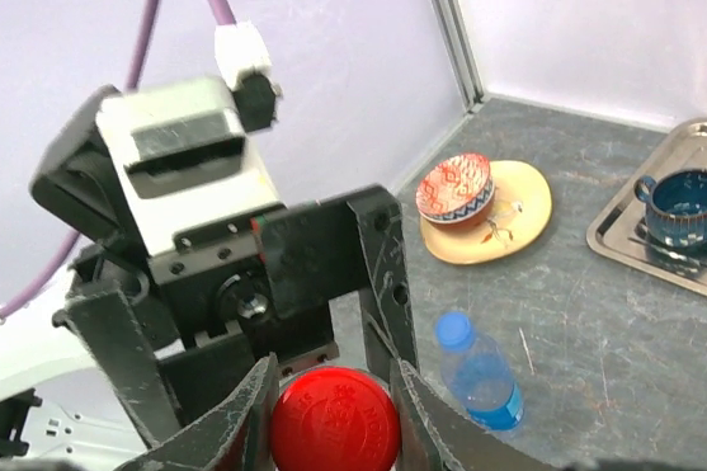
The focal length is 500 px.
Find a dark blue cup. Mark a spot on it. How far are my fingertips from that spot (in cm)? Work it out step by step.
Where the fingertips would meet: at (337, 370), depth ≈ 14.9 cm
Dark blue cup: at (689, 201), depth ≈ 59.6 cm
Forward = object depth - fingertip depth = 59.6 - 14.9 = 44.7 cm
Right of the fingertips ≈ 42.2 cm
Down from the fingertips ≈ -14.2 cm
Distance = √(forward² + right² + down²) = √(44.7² + 42.2² + (-14.2)²) = 63.1 cm
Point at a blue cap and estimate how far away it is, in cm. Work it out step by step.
Position in the image: (455, 328)
Edge pixels: (436, 331), (475, 331)
Apparent size = 475 - 436 = 39 px
Real size ≈ 3.3 cm
Distance = focal length · real size / apparent size = 500 · 3.3 / 39 = 42.3 cm
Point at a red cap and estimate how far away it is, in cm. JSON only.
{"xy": [334, 420], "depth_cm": 11.5}
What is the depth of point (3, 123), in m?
0.571
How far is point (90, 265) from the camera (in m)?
0.306
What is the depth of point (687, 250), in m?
0.595
